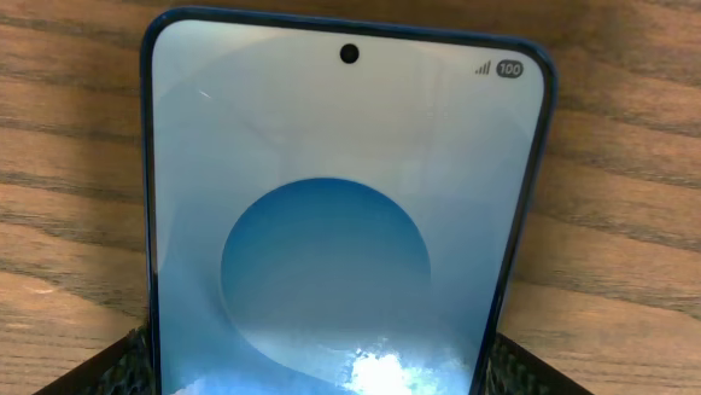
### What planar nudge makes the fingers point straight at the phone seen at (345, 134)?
Right: 0.6 centimetres and up: 5.4 centimetres

